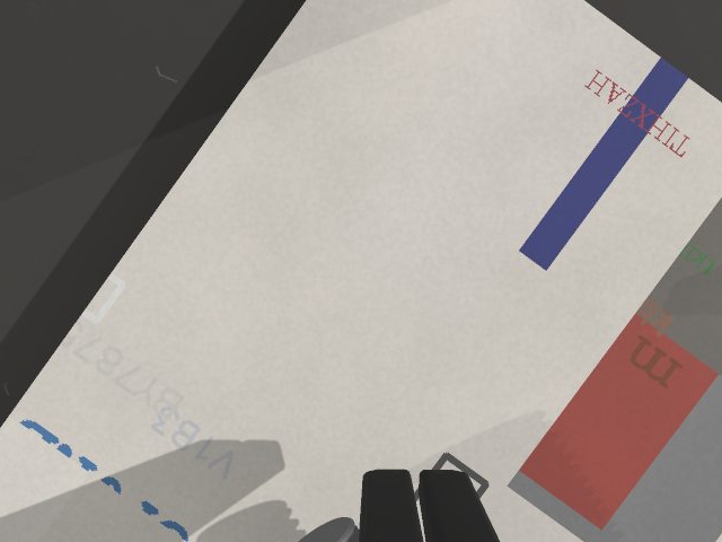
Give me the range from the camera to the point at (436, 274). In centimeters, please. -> 12.2 centimeters
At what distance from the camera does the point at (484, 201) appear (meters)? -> 0.122 meters
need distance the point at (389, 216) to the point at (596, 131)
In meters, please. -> 0.032 meters
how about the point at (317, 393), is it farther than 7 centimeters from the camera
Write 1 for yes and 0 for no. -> 1
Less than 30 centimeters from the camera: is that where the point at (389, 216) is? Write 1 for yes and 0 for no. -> 1
